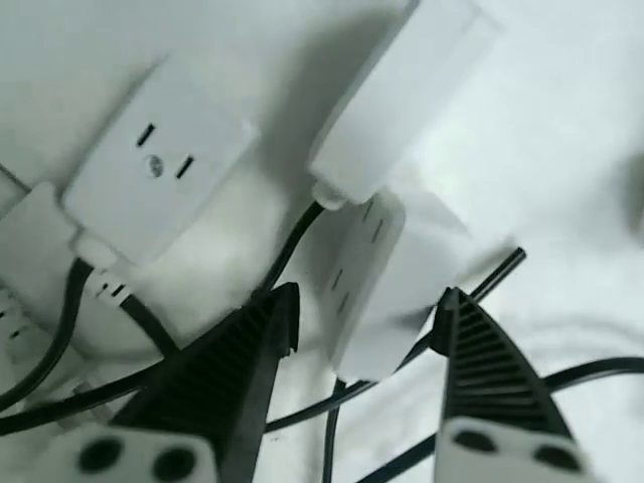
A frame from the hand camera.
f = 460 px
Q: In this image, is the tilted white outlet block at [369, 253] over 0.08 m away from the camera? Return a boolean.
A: True
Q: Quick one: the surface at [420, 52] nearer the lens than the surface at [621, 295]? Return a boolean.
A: True
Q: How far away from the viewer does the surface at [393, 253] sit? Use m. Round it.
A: 0.11 m.
